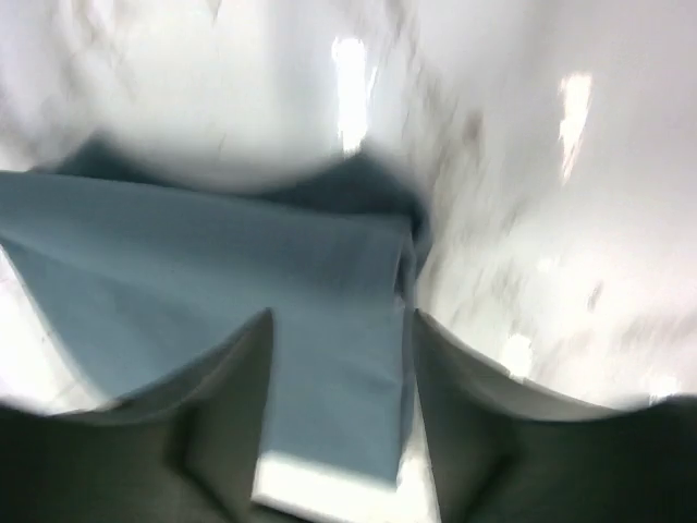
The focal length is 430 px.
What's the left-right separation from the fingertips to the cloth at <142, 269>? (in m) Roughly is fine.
left by 0.10 metres

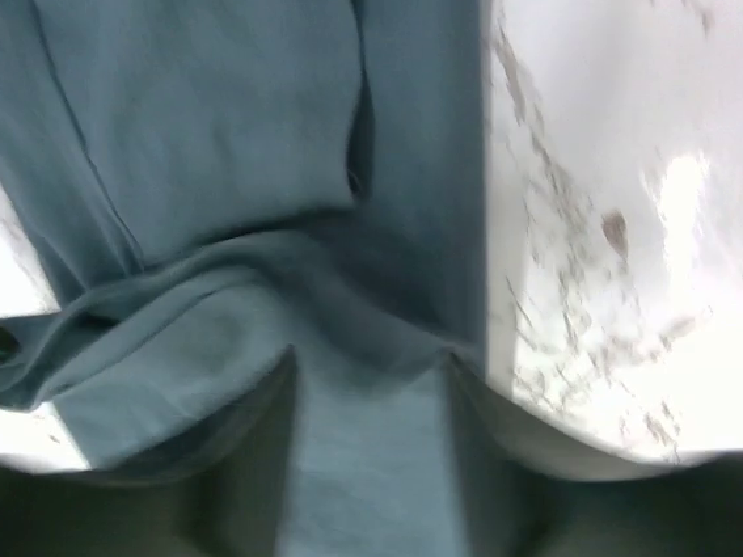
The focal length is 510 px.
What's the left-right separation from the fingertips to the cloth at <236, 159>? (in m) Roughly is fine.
left by 0.05 metres

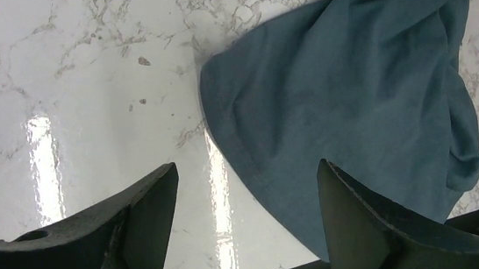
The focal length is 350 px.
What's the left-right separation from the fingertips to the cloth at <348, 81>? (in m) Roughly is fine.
right by 0.10 metres

